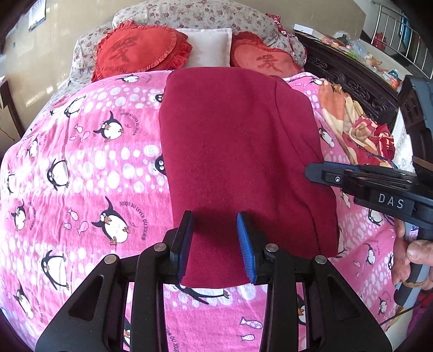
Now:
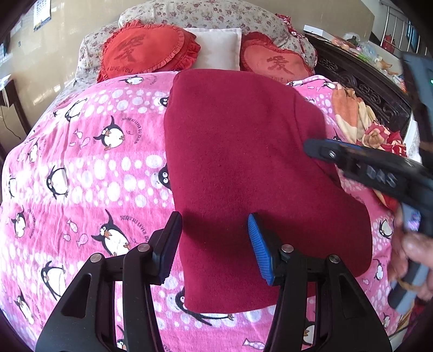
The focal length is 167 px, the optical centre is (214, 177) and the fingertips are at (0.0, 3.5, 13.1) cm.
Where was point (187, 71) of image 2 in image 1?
[179, 70]
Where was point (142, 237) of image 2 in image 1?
[140, 220]
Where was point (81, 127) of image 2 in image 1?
[81, 122]
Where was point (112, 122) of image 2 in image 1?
[111, 116]
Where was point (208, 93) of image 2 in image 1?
[201, 92]
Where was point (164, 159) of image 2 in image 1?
[160, 149]
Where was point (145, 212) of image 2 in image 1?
[143, 197]
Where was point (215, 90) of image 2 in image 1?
[207, 89]
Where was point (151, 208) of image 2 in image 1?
[148, 193]
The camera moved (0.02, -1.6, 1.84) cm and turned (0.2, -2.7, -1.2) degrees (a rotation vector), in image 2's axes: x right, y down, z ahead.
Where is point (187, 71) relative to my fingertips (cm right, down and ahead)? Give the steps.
In image 1: (179, 70)
Lens distortion: too large to triangulate
Depth by eye ≈ 17.7 cm
Right of the camera ≈ -3.4 cm
Down from the camera ≈ -13.2 cm
From the fingertips = (right, down, depth) − fingertips = (-3.4, -13.2, 17.7) − (0.0, 3.5, 13.1) = (-3.4, -16.7, 4.6) cm
Between the fingers? no
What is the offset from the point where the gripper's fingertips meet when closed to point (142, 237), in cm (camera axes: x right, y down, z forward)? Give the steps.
In image 1: (140, 220)
Lens distortion: too large to triangulate
Depth by eye ≈ 16.1 cm
Right of the camera ≈ -7.8 cm
Down from the camera ≈ 6.5 cm
From the fingertips = (right, down, depth) − fingertips = (-7.8, 6.5, 16.1) − (0.0, 3.5, 13.1) = (-7.8, 3.0, 3.0) cm
Between the fingers? no
